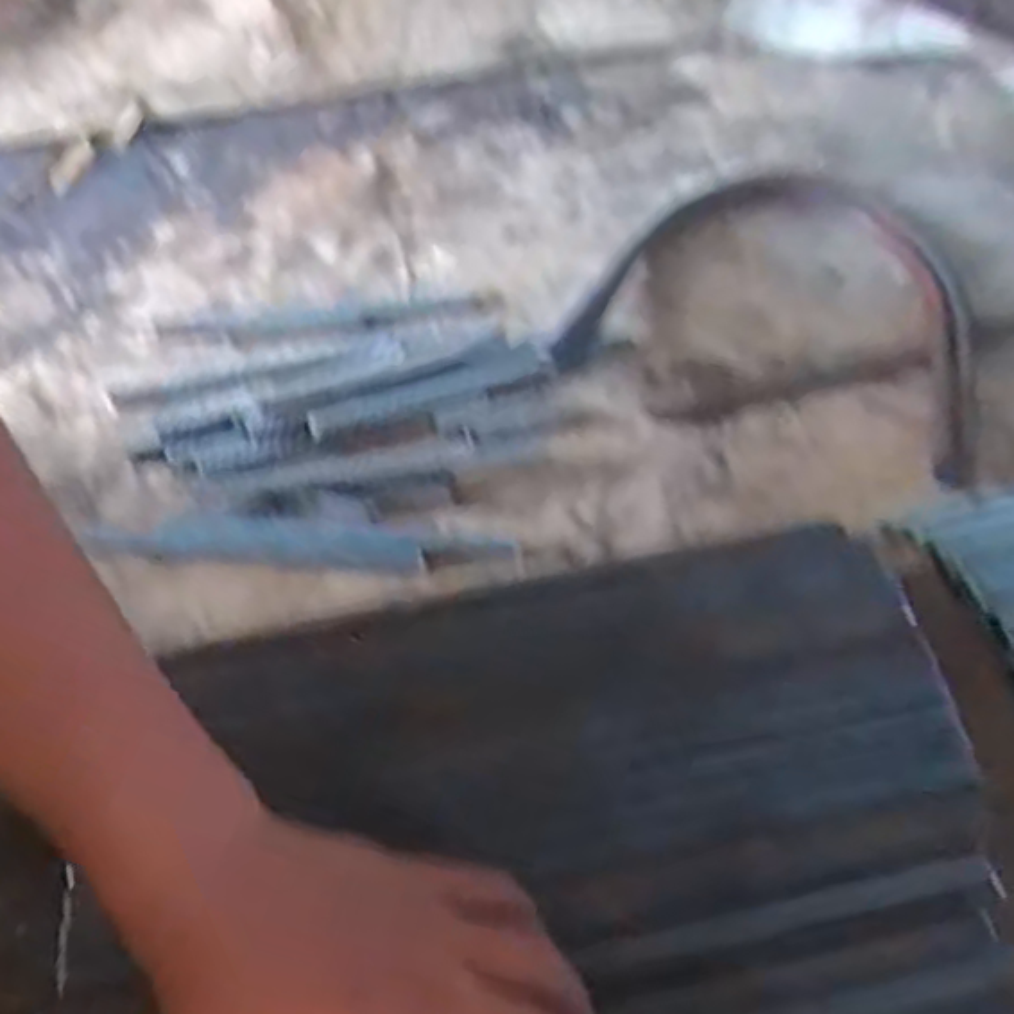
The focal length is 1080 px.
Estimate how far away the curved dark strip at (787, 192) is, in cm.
62.6
